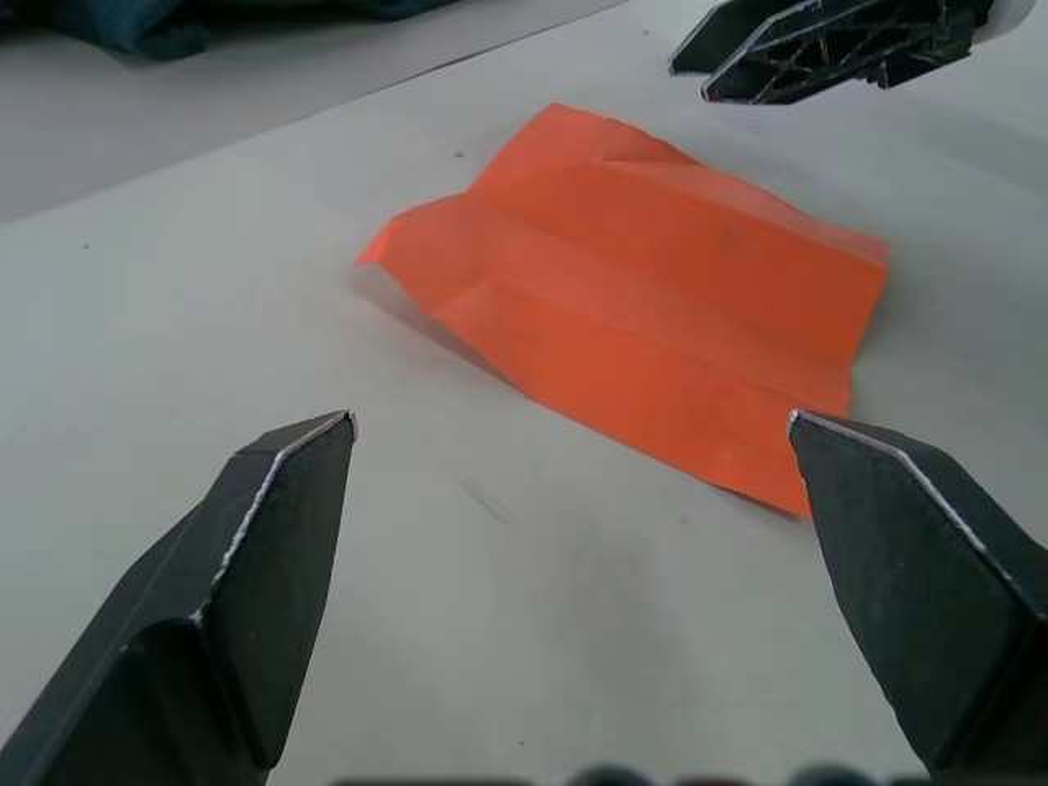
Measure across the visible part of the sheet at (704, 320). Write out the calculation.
True span ≈ 15.0 cm
Edges: (440, 198), (849, 387)
Span in the image = √((849 − 440)² + (387 − 198)²) = 451 px
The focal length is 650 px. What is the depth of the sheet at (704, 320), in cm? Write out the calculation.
Distance = focal length × true span / span in the image = 650 × 15.0 / 451 = 21.6 cm
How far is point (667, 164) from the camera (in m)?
0.253
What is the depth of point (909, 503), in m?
0.072
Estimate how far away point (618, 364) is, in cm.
19.2
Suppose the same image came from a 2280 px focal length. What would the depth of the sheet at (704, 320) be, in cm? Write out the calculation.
Distance = focal length × true span / span in the image = 2280 × 15.0 / 451 = 75.8 cm
